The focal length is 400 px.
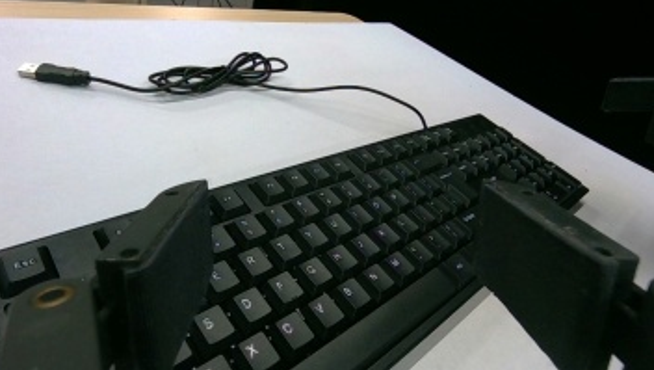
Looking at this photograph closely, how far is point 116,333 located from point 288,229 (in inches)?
6.02

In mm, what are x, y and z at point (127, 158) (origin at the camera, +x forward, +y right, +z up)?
(250, -127, 17)

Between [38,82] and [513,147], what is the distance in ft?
1.335

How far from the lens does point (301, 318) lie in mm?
180

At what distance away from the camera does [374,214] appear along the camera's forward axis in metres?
0.250

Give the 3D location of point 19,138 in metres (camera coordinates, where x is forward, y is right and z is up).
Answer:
(0.236, -0.187, 0.028)

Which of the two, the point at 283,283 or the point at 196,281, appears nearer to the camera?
the point at 196,281

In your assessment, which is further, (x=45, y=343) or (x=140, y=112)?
(x=140, y=112)

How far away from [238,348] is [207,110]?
21.1cm

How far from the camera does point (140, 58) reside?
35.3 centimetres

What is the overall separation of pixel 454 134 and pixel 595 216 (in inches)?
5.95

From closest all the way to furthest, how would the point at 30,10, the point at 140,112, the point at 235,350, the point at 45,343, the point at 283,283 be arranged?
1. the point at 45,343
2. the point at 235,350
3. the point at 283,283
4. the point at 140,112
5. the point at 30,10

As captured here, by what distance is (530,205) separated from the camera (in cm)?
8.8

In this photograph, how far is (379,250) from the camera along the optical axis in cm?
22.6

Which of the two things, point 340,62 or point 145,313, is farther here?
point 340,62

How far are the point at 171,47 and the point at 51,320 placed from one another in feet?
1.238

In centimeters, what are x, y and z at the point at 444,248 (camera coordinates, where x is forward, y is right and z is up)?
(24.6, 7.1, -3.8)

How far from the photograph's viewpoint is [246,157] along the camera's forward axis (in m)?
0.290

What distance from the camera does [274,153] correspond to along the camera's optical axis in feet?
0.993

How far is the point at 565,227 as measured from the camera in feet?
0.259

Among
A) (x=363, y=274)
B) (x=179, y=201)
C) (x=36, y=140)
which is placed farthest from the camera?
(x=36, y=140)

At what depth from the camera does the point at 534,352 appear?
0.232 meters

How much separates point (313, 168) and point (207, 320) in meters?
0.126
